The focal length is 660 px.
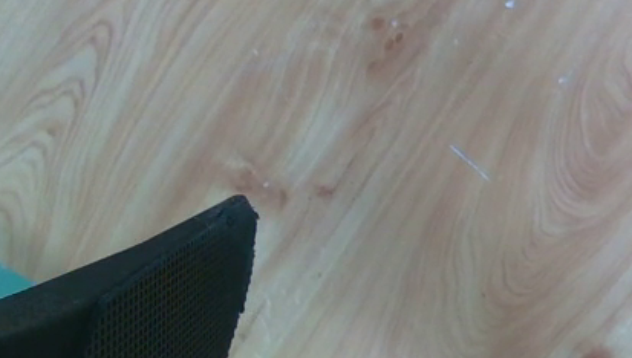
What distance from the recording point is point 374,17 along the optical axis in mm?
287

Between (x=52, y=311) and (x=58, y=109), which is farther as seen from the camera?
(x=58, y=109)

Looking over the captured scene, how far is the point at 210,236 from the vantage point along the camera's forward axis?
131 millimetres

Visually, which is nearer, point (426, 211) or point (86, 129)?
point (426, 211)

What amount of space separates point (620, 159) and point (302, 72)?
5.70 inches

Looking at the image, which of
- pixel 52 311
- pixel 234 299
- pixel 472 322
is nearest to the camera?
pixel 52 311

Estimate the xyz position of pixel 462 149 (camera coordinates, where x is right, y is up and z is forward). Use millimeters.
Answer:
(64, 13, 283)

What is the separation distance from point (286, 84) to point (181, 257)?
0.19 m

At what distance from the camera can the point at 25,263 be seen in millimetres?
342

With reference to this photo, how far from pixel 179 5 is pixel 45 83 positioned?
0.07 metres

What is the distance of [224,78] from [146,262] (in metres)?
0.21

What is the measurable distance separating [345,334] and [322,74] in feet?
0.38

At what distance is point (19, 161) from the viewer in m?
0.34

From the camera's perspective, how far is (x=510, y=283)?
0.28m

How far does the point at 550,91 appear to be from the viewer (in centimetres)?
27.1

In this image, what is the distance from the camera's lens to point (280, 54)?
0.30 metres

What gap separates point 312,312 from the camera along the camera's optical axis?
0.31 meters

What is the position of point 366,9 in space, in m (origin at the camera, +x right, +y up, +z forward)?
(0.023, 0.074, 0.288)

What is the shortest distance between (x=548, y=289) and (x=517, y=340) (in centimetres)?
2.6

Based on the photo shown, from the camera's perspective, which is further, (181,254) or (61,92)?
(61,92)

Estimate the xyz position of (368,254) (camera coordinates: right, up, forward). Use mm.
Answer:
(24, -33, 299)

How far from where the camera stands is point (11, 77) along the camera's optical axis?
0.33 meters

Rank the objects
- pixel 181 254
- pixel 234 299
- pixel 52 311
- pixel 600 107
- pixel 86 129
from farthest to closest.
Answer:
pixel 86 129, pixel 600 107, pixel 234 299, pixel 181 254, pixel 52 311
